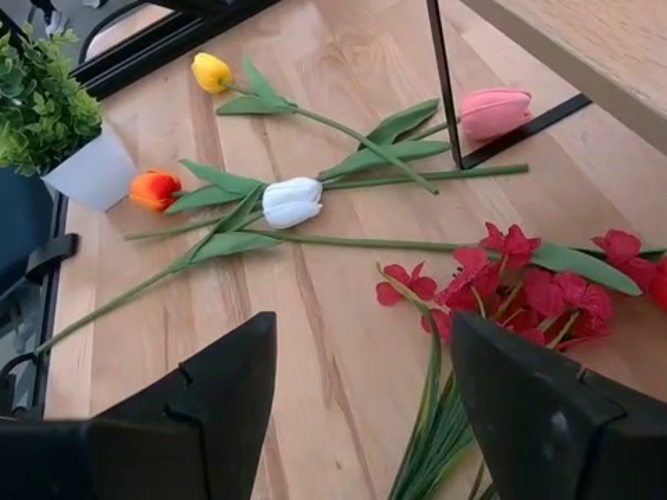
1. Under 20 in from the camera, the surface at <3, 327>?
no
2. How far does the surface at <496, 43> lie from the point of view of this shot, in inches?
roughly 14.6 in
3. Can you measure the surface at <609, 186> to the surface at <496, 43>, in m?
roughly 0.164 m
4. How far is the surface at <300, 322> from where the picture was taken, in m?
roughly 0.297 m
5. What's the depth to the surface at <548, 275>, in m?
roughly 0.240 m
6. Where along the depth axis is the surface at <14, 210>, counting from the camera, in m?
roughly 1.045 m
